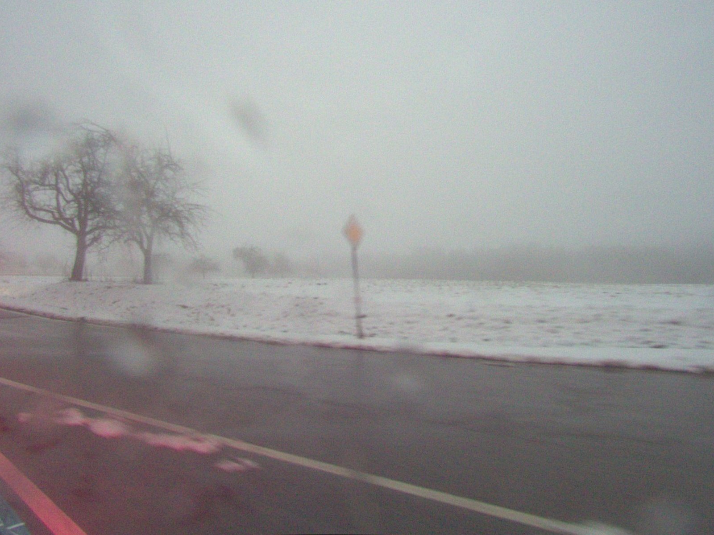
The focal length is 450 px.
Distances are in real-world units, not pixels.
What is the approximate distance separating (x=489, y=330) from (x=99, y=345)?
9036 mm

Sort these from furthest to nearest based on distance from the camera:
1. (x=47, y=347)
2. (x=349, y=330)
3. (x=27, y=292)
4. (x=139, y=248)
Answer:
(x=27, y=292), (x=139, y=248), (x=349, y=330), (x=47, y=347)

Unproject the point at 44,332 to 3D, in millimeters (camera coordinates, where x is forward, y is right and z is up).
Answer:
(11578, -8440, -1714)

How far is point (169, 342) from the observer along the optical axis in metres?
10.0

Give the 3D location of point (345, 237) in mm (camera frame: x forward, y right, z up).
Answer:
(9866, -262, 643)

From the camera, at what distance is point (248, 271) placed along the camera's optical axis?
14.8 metres

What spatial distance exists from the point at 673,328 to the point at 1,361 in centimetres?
1338

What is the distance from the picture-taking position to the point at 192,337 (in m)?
11.1

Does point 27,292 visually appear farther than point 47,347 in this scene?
Yes

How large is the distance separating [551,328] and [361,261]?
187 inches

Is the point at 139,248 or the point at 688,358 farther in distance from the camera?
the point at 139,248

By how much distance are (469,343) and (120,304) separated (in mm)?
15254

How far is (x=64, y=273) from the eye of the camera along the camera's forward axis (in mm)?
27165

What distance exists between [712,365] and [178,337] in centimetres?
1092

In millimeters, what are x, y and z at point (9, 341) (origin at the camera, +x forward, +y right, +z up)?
(9818, -7994, -1665)

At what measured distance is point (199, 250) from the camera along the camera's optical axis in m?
23.4

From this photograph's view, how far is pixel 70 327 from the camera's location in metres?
13.0

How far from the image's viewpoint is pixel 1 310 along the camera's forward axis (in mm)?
18384

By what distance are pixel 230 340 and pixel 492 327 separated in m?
6.40

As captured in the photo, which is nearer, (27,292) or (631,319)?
(631,319)

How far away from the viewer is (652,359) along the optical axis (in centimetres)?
743

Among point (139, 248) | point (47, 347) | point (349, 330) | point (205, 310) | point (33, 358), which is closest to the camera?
point (33, 358)

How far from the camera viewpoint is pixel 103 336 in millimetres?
11064
